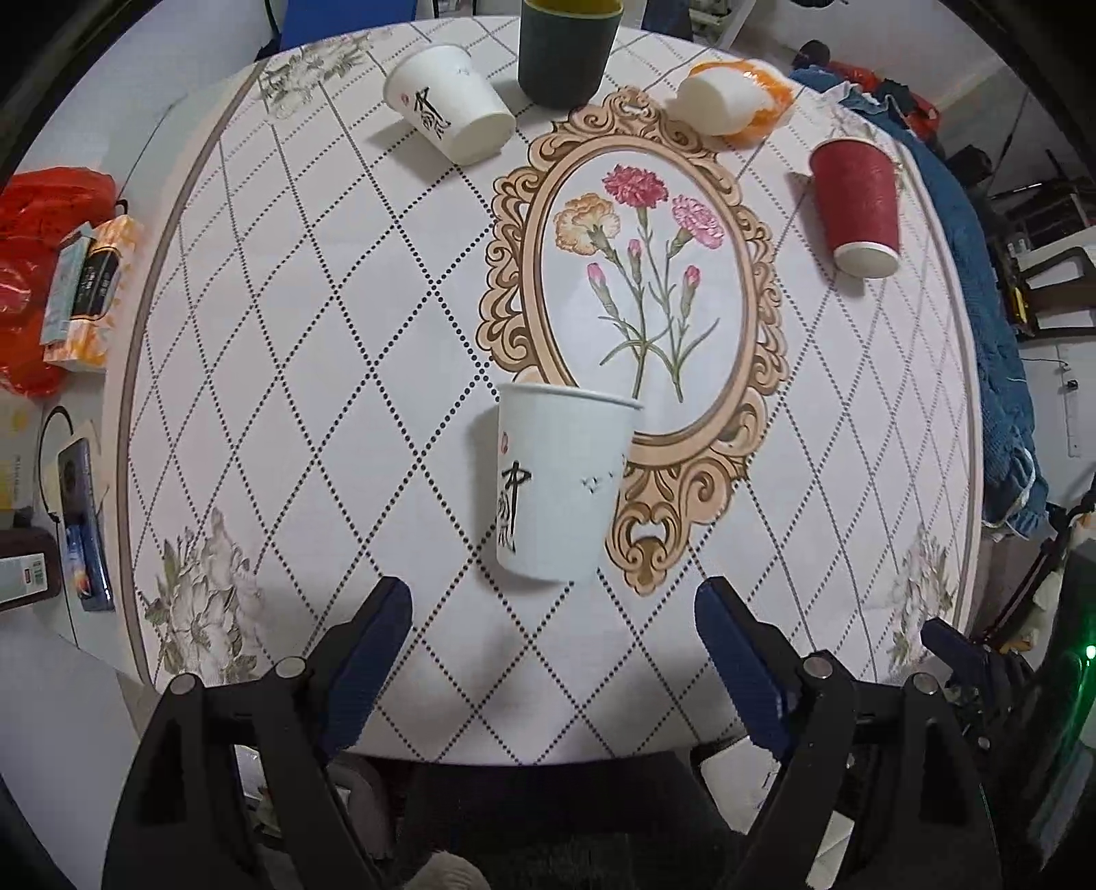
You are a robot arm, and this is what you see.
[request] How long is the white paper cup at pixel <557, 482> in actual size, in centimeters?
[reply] 8.9 centimeters
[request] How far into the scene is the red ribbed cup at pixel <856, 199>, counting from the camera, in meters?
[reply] 0.217 meters
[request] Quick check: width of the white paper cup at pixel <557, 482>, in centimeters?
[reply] 5.6 centimeters
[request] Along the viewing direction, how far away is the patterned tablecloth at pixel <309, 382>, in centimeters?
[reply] 22.8 centimeters
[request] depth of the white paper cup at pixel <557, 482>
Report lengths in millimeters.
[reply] 182 millimeters
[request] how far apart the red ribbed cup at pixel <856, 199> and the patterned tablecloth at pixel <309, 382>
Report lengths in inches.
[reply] 16.7 inches
